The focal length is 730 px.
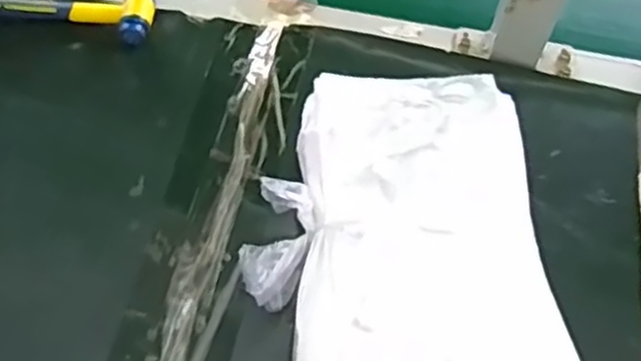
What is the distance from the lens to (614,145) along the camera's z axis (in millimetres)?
573

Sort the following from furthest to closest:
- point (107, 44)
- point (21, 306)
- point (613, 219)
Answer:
point (107, 44) → point (613, 219) → point (21, 306)

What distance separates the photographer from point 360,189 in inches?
18.91

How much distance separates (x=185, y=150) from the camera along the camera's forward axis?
0.563m

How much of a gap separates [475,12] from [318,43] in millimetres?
164

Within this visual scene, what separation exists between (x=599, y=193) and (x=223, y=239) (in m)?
0.280

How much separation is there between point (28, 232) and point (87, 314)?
80mm

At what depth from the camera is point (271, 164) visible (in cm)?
54.8

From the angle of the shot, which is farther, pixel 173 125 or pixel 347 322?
pixel 173 125

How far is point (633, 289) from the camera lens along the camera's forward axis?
0.523m

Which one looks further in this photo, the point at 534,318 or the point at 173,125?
the point at 173,125

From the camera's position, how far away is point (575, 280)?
0.510 metres

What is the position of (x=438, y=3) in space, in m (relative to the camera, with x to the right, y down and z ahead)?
(0.110, -0.166, 0.672)

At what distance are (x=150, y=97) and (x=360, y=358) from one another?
27.7 centimetres

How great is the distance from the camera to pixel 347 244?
460 millimetres

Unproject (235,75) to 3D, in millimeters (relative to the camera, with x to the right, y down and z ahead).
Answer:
(-72, -89, 600)

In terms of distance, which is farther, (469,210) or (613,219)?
(613,219)

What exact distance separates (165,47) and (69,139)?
0.371 feet

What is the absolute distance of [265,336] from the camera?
0.492 meters

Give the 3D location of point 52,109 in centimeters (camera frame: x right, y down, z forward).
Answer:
(-21.5, -5.7, 57.5)

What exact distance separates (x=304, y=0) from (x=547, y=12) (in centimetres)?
21.0

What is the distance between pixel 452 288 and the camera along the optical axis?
0.456 metres

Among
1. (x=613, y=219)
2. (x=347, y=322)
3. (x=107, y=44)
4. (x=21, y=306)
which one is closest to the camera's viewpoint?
(x=347, y=322)
